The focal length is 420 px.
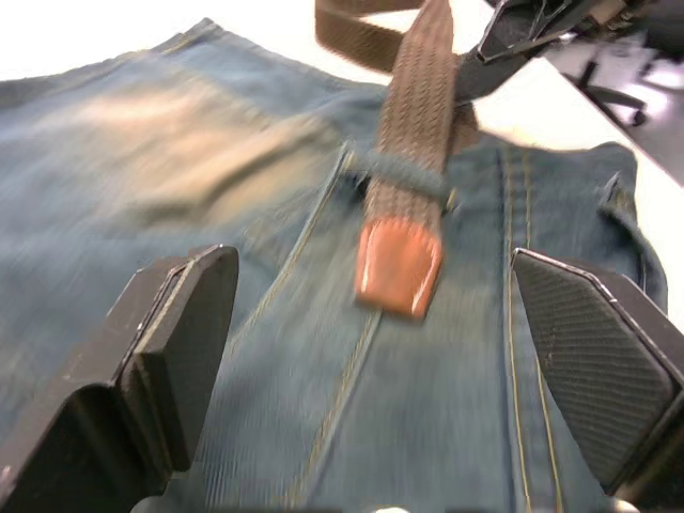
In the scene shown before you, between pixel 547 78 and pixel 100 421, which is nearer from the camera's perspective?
pixel 100 421

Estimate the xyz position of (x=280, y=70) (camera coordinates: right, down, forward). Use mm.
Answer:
(-49, -149, 337)

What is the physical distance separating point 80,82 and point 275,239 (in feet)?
0.729

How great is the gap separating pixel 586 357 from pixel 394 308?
0.281 ft

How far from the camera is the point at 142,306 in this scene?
0.066 meters

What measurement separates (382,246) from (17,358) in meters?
0.134

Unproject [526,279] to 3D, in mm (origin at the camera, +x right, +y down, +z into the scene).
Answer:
(43, 6, 98)

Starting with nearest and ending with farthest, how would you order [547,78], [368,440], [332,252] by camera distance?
[368,440], [332,252], [547,78]

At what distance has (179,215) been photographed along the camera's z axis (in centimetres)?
20.9

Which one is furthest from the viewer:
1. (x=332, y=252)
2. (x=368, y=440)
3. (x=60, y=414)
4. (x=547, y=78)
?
(x=547, y=78)

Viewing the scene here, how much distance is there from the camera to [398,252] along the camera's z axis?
0.167m

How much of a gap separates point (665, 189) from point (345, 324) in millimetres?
226

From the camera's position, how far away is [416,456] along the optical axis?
0.392ft

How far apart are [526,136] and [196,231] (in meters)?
0.229

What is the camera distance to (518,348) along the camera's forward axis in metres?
0.147

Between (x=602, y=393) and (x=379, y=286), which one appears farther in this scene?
(x=379, y=286)

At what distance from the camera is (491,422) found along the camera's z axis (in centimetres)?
12.8

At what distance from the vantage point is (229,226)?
20.6cm

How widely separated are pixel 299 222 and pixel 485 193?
0.300 feet

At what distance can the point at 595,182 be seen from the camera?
0.191 metres

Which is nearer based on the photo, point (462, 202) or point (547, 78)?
point (462, 202)

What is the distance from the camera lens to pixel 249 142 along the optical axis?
0.839ft

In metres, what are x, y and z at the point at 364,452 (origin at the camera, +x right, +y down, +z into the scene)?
(0.007, 0.056, 0.119)
